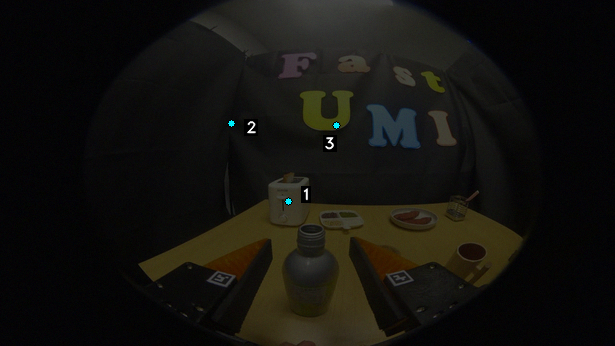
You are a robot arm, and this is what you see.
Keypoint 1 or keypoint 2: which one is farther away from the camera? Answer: keypoint 2
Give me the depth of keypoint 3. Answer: 81.8 centimeters
